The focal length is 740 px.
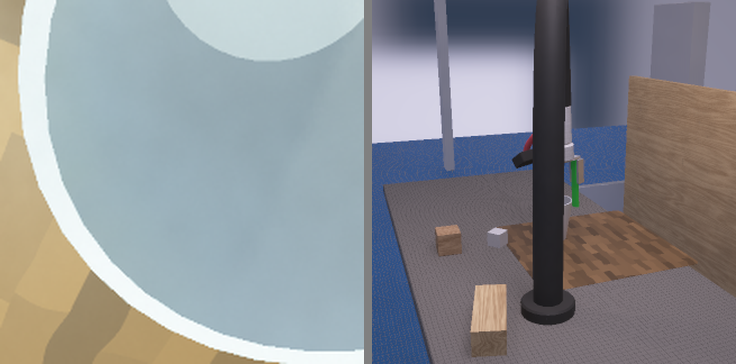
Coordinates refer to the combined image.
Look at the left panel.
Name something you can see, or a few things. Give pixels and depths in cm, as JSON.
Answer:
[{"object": "cup", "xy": [343, 105], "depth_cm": 15.6}]

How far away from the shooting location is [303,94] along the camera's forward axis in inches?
6.43

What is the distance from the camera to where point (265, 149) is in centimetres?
14.8

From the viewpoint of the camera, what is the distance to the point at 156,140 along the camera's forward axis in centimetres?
13.0

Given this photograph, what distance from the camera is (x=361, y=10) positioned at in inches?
6.69
